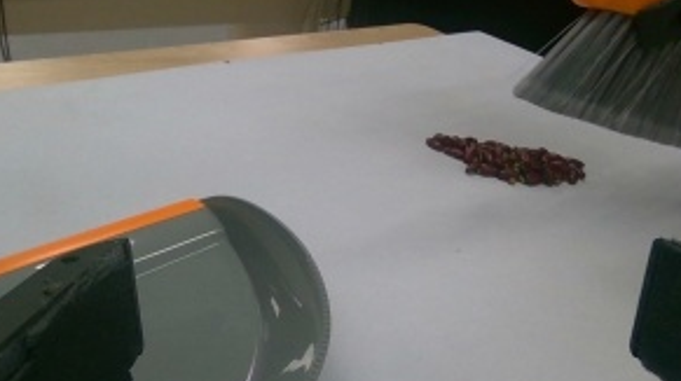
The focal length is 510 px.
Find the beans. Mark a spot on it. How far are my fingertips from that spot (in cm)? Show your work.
Where the fingertips would meet: at (378, 276), depth ≈ 11.2 cm
Beans: at (508, 160), depth ≈ 37.4 cm
Ahead = object depth − fingertip depth = 37.4 − 11.2 = 26.2 cm
Right of the fingertips ≈ 12.2 cm
Down from the fingertips ≈ -7.1 cm
Total distance = √(ahead² + right² + down²) = √(26.2² + 12.2² + (-7.1)²) = 29.8 cm
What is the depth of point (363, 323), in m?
0.222
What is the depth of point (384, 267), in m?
0.256
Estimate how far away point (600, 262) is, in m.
0.290
